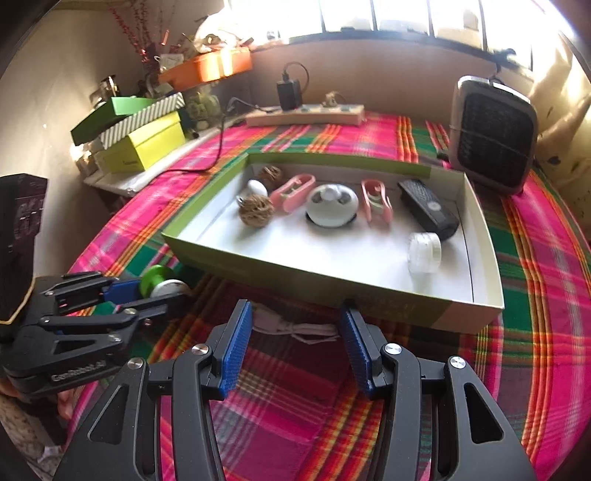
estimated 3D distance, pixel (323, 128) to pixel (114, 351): 42.2 cm
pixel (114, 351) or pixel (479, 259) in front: pixel (114, 351)
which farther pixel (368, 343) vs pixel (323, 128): pixel (323, 128)
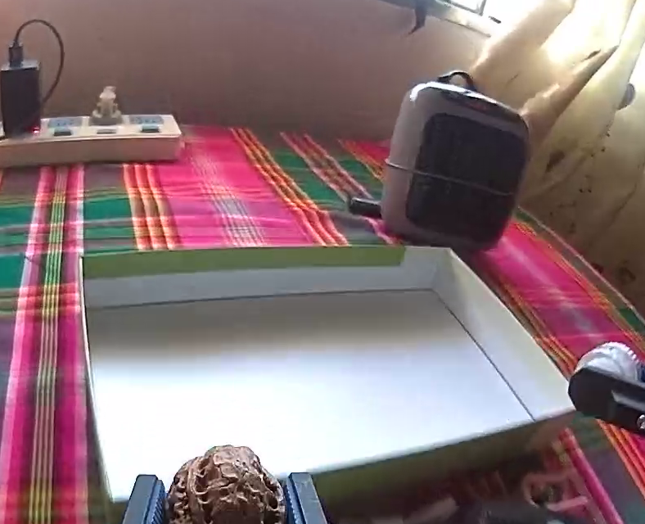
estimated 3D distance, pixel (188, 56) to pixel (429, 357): 48.5 cm
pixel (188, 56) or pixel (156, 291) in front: pixel (156, 291)
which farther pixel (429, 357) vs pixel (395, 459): pixel (429, 357)
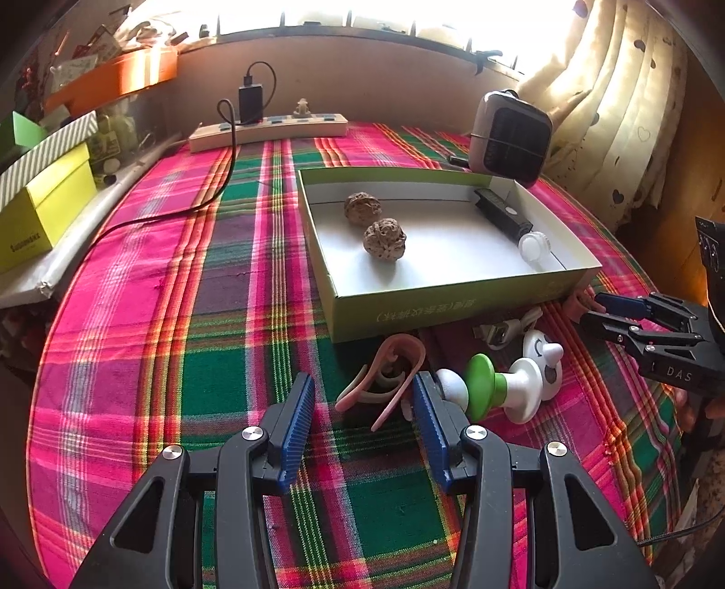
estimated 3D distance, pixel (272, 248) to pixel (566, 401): 22.6 cm
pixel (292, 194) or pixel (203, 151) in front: pixel (292, 194)
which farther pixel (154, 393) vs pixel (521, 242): pixel (521, 242)
